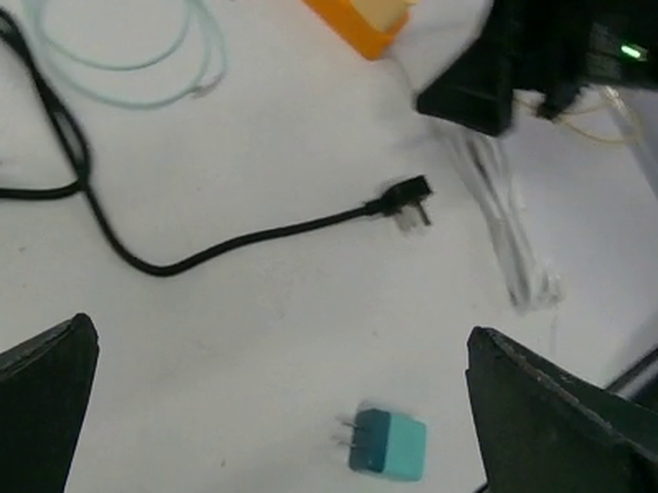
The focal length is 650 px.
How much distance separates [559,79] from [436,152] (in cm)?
17.1

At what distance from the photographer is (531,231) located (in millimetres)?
591

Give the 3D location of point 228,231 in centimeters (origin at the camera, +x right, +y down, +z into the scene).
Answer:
(-7.0, -1.0, 45.0)

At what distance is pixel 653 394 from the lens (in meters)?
0.586

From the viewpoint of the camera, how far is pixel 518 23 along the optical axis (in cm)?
38.2

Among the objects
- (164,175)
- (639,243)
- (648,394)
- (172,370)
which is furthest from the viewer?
(639,243)

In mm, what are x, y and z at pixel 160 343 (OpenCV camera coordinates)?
(-106, 61, 403)

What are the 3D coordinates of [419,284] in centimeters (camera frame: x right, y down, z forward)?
(7.1, 3.0, 51.2)

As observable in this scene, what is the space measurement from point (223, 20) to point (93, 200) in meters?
0.191

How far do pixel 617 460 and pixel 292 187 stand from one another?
0.418 m

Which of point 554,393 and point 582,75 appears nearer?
point 554,393

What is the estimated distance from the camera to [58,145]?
41.2cm

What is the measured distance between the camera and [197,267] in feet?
1.412

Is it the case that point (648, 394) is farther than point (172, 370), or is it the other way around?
point (648, 394)

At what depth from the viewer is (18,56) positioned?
0.417 metres

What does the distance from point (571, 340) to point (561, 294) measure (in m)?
0.041

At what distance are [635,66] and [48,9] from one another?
380mm

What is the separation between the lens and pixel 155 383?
1.292ft

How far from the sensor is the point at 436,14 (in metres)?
0.624

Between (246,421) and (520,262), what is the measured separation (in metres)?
0.272

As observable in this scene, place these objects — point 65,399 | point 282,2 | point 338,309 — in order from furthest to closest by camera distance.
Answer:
point 282,2, point 338,309, point 65,399

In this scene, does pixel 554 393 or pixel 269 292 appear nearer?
pixel 554 393

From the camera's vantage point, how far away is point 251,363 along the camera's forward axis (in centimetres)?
42.7
